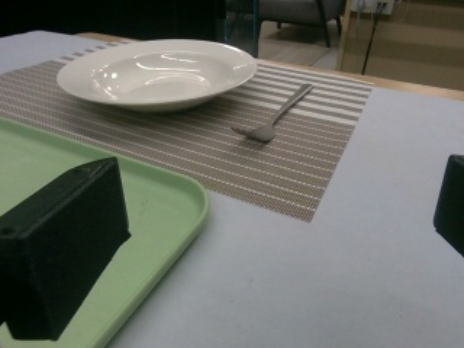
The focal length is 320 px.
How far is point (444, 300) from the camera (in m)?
0.16
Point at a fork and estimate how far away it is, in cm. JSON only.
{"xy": [263, 134], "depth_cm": 29.9}
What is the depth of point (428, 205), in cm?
22.6
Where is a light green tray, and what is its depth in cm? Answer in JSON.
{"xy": [9, 157], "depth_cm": 25.7}
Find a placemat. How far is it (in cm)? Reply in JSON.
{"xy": [274, 174], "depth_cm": 25.3}
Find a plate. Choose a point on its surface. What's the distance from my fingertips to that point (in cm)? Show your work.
Where the fingertips would meet: pixel (282, 192), depth ~ 11.2 cm
Plate: pixel (158, 76), depth ~ 40.2 cm
Forward = object depth - fingertip depth = 40.2 - 11.2 = 29.0 cm
Right of the fingertips ~ -13.5 cm
Down from the fingertips ~ -13.1 cm
Straight-line distance = sqrt(forward**2 + right**2 + down**2) = sqrt(29.0**2 + (-13.5)**2 + (-13.1)**2) = 34.6 cm
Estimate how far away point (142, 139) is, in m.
0.29
